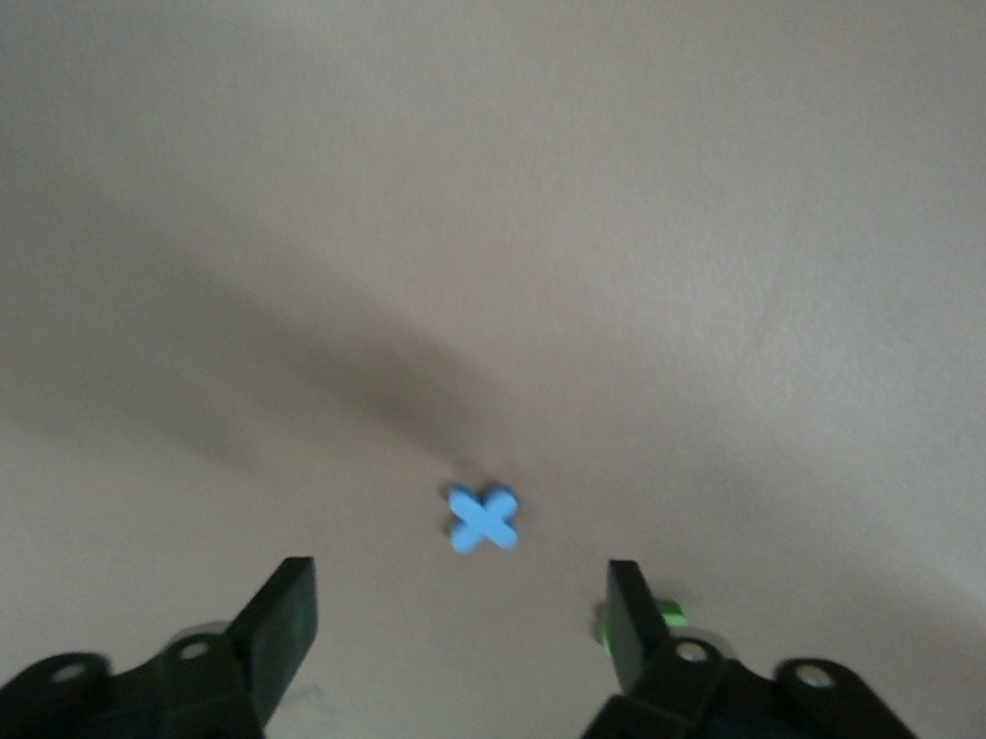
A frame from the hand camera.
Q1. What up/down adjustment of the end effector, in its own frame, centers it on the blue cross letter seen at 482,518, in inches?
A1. up 0.2

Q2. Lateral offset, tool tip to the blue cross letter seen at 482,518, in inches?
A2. right 0.2

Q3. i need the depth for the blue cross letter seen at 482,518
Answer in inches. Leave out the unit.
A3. 8.7

